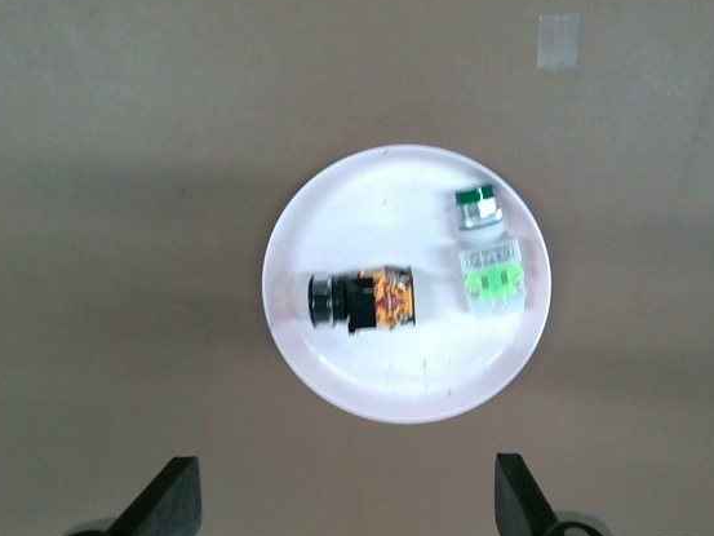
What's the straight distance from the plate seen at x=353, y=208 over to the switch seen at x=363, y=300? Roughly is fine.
About 6 centimeters.
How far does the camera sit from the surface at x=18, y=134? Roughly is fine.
About 34 centimeters.
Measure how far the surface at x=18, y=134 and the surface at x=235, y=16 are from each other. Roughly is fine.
About 16 centimeters.
